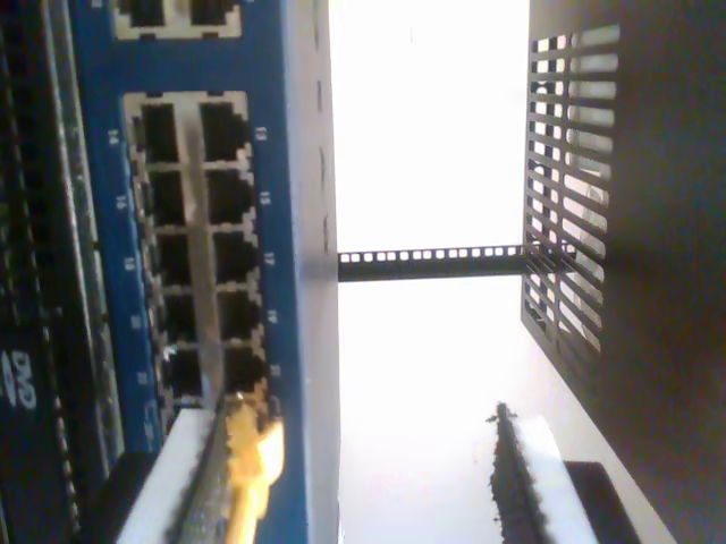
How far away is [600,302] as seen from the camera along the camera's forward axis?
1.302ft

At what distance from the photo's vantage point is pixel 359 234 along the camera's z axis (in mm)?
994

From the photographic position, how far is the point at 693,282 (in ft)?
0.937

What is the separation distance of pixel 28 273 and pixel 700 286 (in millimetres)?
245

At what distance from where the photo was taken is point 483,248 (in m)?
0.858

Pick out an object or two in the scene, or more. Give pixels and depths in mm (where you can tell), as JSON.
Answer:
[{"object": "blue switch", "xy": [289, 171], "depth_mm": 152}, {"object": "cable", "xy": [247, 453]}]

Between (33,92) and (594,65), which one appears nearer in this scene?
(33,92)

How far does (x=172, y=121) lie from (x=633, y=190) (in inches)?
10.17

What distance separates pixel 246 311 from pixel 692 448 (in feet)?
0.719

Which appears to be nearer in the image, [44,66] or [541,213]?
[44,66]

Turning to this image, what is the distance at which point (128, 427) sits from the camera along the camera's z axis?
16.6 cm

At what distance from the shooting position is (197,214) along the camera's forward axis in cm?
15.4

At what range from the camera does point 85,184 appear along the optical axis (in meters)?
0.148

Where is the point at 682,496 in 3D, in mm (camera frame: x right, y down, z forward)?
(135, 99, 302)

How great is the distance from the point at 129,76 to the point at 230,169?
0.027 m

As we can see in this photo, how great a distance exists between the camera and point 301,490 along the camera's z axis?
0.174 metres

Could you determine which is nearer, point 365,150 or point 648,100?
point 648,100

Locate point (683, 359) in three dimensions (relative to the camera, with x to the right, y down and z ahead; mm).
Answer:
(133, 39, 297)
